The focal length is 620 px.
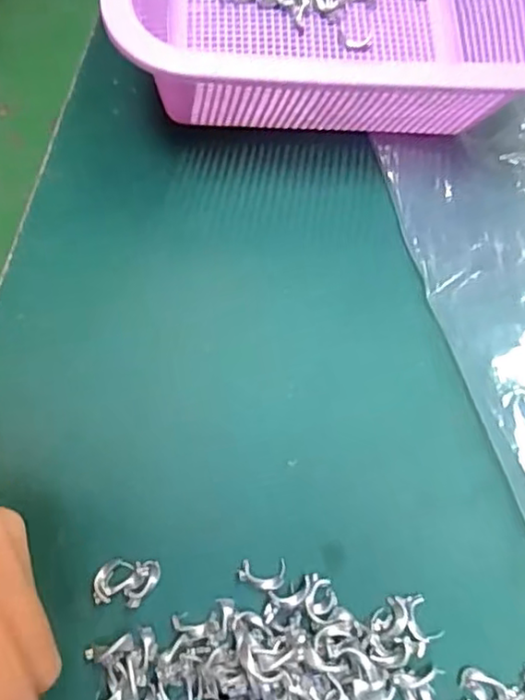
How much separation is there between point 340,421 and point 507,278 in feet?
0.335

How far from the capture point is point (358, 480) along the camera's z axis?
0.293m

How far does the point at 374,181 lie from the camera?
34.3cm

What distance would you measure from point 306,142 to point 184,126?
0.066 metres

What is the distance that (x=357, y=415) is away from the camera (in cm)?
30.2

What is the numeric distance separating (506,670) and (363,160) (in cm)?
24.7

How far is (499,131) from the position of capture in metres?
0.349

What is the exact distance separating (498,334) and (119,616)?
20.6cm

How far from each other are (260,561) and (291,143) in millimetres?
212

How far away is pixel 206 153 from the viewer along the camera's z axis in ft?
1.070

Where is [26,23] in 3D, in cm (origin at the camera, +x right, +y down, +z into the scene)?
(-45.9, -63.0, 112.8)

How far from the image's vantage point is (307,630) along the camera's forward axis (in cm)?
26.4

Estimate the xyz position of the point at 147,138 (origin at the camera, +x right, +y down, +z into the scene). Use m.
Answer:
(-0.063, -0.112, 0.321)

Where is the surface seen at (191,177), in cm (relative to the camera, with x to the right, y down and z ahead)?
(-3.9, -9.0, 32.0)

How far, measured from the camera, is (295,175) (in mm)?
334

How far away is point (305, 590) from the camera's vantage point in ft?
0.874

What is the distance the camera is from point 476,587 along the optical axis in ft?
0.936
